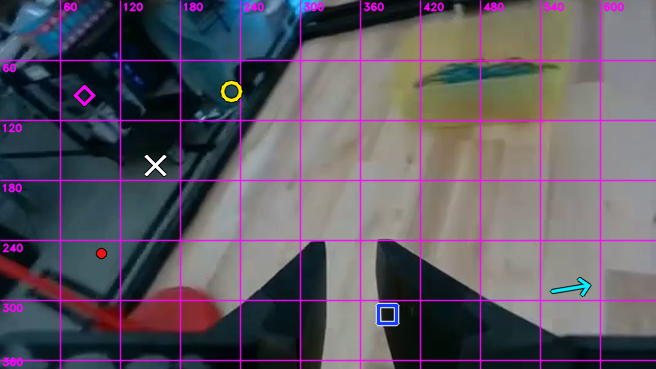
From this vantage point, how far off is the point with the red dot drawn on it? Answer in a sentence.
The point with the red dot drawn on it appears at a camera distance of 7.0 feet.
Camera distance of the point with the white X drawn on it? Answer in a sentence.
Looking through the camera, the point with the white X drawn on it is about 8.2 feet away.
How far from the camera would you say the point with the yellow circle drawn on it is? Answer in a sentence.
The point with the yellow circle drawn on it has a depth from the camera of 8.6 feet.
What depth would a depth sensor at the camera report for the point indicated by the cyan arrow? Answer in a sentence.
The depth at the point indicated by the cyan arrow is 1.0 feet.
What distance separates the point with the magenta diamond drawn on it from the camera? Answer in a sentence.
From the viewpoint of this photo, the point with the magenta diamond drawn on it is 7.6 feet away.
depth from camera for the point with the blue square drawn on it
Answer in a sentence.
The point with the blue square drawn on it has a depth from the camera of 0.3 feet.
